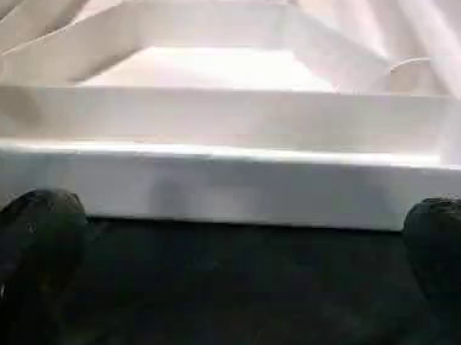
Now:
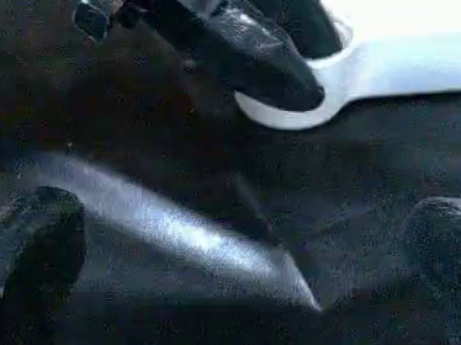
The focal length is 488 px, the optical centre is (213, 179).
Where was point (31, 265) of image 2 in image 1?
on the gripper
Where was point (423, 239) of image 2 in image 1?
on the gripper
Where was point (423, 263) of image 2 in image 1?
on the gripper
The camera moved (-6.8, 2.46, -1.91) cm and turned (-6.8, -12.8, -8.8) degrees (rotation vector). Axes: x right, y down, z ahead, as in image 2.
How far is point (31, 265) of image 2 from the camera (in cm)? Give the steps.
In image 1: it moves with the camera, so can't triangulate
Depth by eye ≈ 7.4 cm
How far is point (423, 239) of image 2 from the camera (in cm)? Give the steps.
In image 1: it moves with the camera, so can't triangulate
Depth by eye ≈ 9.2 cm
